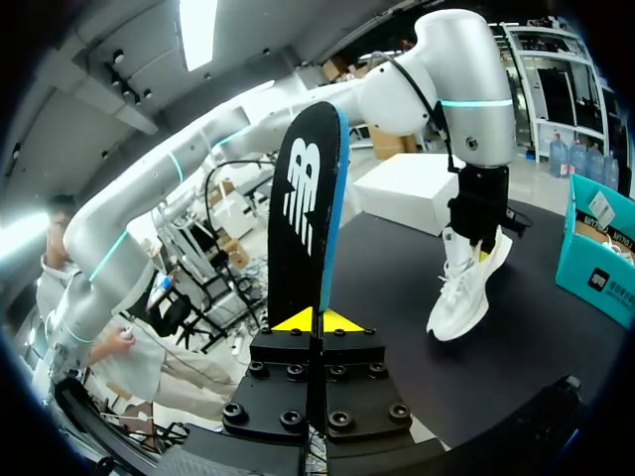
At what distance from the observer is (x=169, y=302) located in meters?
2.093

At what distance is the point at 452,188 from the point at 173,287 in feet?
6.310

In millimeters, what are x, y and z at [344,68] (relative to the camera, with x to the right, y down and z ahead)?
(599, -3670, 3615)

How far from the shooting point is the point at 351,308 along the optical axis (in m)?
0.531

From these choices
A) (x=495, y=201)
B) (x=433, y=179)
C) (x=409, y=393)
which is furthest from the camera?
(x=433, y=179)

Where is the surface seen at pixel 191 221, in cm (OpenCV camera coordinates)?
(-259.8, -24.0, 378.2)

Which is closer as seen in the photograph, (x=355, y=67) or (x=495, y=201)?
(x=495, y=201)

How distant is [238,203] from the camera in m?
3.626

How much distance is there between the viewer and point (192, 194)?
58.46 inches

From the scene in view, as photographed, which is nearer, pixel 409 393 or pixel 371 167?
pixel 409 393

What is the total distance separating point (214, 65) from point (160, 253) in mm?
3832

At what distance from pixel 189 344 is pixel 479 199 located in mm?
2665

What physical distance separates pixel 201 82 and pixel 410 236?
16.460ft

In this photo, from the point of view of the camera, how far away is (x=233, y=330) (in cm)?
175.7

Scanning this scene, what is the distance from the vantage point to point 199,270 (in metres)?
1.878

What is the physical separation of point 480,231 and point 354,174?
3.585 m

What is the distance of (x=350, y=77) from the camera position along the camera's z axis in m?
3.254

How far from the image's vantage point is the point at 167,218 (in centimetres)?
141.4

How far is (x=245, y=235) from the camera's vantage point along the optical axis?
3.762m

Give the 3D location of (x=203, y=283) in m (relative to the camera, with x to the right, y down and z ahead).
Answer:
(-1.099, 0.480, 1.775)

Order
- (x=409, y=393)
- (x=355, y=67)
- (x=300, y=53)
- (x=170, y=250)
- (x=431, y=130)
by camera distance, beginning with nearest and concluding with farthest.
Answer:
(x=409, y=393)
(x=170, y=250)
(x=431, y=130)
(x=355, y=67)
(x=300, y=53)

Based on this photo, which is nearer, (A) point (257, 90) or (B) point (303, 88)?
(A) point (257, 90)

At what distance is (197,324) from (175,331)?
1.224 ft
